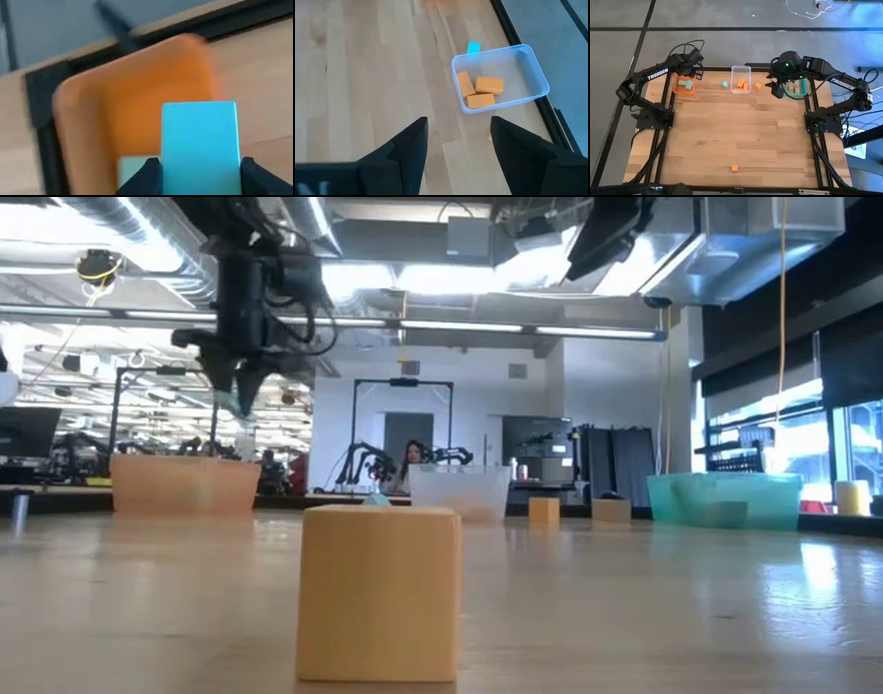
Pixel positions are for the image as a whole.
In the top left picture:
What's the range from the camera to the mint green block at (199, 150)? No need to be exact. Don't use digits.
ten centimetres
